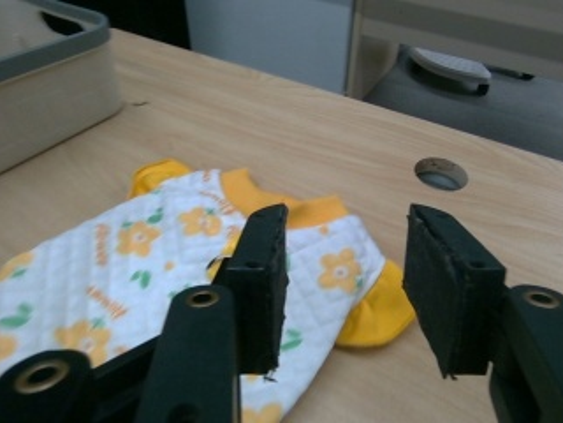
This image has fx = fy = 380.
estimated depth of the point at [393, 240]:
28.4 cm
estimated depth of the dress @ [145, 256]:
25.2 cm
estimated depth of the point at [433, 378]:
21.0 cm
estimated depth of the point at [321, 210]:
26.1 cm
estimated depth of the point at [6, 124]:
33.0 cm
estimated depth of the point at [224, 233]:
26.3 cm
the point at [65, 237] z distance from camera:
25.8 cm
